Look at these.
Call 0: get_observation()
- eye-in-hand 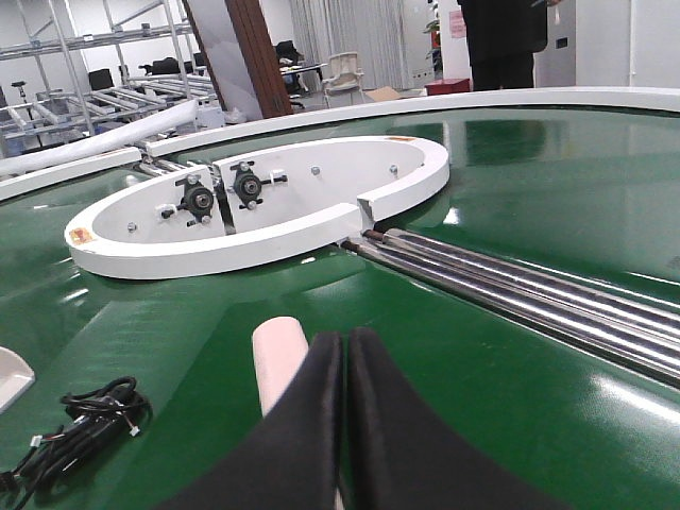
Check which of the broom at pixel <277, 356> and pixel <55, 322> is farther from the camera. Probably pixel <55, 322>.
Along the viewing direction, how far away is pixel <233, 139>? Roughly 173.0 centimeters.
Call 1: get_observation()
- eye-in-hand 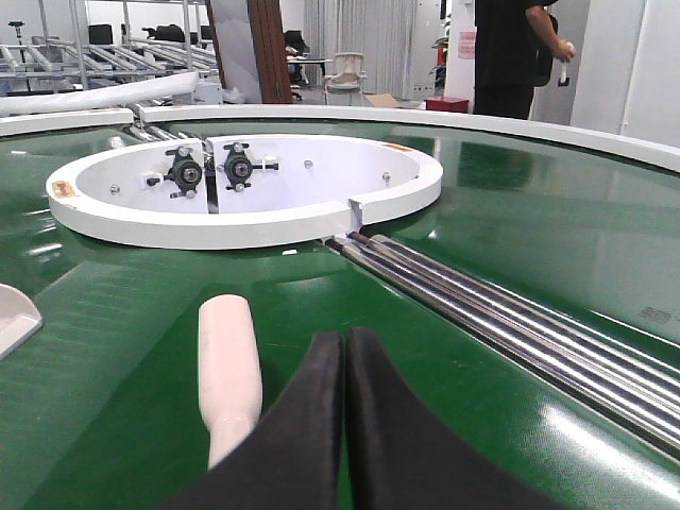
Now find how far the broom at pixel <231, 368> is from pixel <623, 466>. That's roughly 24.8 centimeters.
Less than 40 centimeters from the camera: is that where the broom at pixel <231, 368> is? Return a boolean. True
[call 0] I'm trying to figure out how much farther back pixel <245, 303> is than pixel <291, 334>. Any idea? Looks like 19.2 centimeters.
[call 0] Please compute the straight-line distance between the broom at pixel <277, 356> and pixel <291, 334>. It comes to 2.4 centimeters.
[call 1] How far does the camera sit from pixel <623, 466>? Its depth is about 32.6 centimeters.
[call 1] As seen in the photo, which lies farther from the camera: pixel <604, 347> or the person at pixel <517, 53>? That's the person at pixel <517, 53>.
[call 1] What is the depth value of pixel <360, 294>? Around 54.3 centimeters.
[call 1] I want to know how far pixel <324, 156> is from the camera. Close to 117.9 centimeters.
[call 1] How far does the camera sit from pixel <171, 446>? Maybe 34.1 centimeters.
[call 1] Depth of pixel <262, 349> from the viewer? About 44.6 centimeters.
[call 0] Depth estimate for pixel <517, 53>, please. That's 289.1 centimeters.
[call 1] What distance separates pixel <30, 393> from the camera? That's 38.8 centimeters.
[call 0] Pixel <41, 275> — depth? About 75.7 centimeters.
